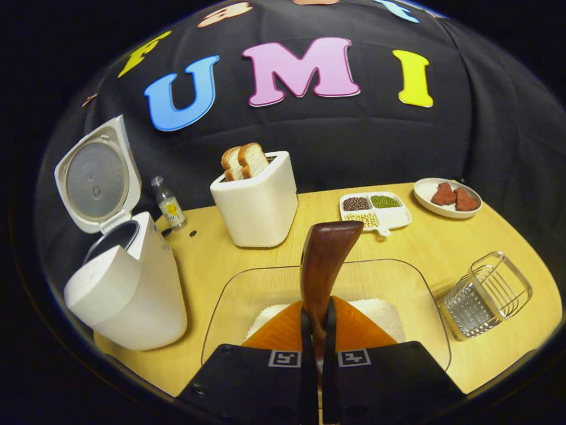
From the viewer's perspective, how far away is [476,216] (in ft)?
0.89

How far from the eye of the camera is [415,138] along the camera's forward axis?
0.51m

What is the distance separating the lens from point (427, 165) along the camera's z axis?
566 mm

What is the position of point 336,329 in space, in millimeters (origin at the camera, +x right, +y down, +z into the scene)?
(27, 77, 85)

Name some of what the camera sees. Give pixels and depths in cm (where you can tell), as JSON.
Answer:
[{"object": "wire chopstick holder", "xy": [487, 295]}, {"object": "table", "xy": [457, 248], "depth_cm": 23.1}, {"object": "clear rice container", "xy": [410, 283]}, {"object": "wooden spoon", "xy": [324, 259], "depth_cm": 9.3}]

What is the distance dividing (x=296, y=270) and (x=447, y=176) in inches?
31.56

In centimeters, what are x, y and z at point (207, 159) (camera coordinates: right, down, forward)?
(-27.9, -21.5, 61.7)

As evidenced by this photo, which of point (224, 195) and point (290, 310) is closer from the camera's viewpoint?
point (290, 310)

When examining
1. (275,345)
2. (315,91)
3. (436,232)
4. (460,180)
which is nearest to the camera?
(275,345)

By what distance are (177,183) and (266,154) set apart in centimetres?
45.4

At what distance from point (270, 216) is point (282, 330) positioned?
0.893 feet

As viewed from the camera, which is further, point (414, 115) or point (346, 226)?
point (414, 115)

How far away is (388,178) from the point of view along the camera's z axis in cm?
61.6

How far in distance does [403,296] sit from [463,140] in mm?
832

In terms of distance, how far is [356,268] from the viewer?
282 millimetres

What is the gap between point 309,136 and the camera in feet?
1.83

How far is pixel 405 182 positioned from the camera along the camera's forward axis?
0.62m

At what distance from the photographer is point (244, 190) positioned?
0.32 metres
